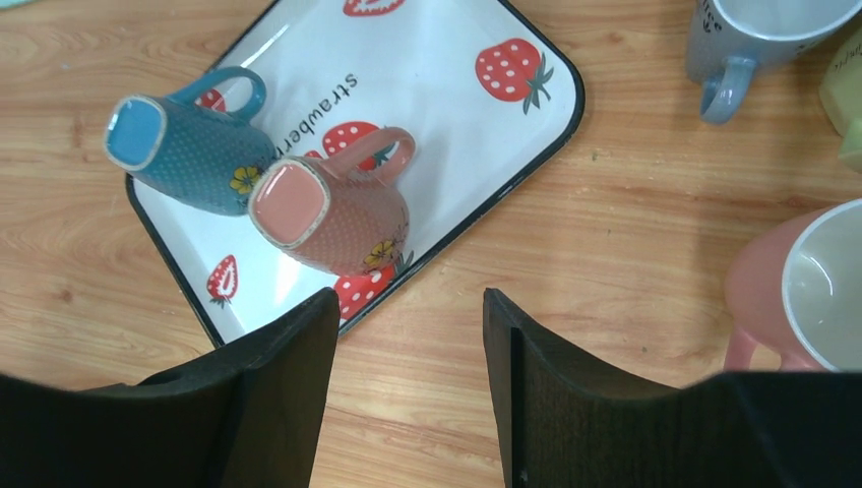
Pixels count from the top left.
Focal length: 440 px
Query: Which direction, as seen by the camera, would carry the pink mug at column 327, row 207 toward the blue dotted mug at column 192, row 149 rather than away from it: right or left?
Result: left
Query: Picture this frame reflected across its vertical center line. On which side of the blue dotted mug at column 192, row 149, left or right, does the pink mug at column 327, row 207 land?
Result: left
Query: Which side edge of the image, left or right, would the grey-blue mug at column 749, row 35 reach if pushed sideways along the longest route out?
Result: left
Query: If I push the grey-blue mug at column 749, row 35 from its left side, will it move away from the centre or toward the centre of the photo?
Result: away from the centre
